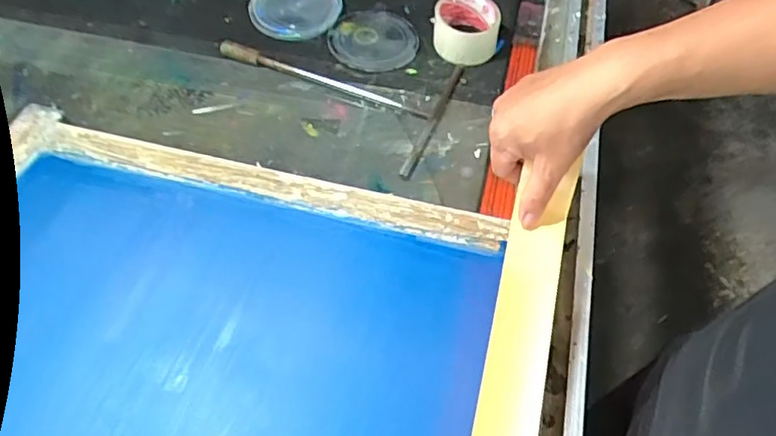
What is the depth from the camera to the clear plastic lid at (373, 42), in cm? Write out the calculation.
Opposite edges: (327, 42), (419, 42)
True span across the line of sight ≈ 12.2 cm
Apparent span = 419 - 327 = 92 px
Focal length ≈ 580 px
Distance = focal length * true span / apparent span = 580 * 12.2 / 92 = 76.9 cm
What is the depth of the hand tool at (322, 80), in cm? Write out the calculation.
Opposite edges: (218, 46), (428, 116)
True span across the line of sight ≈ 27.4 cm
Apparent span = sqrt((428 - 218)^2 + (116 - 46)^2) = 221 px
Distance = focal length * true span / apparent span = 580 * 27.4 / 221 = 71.9 cm
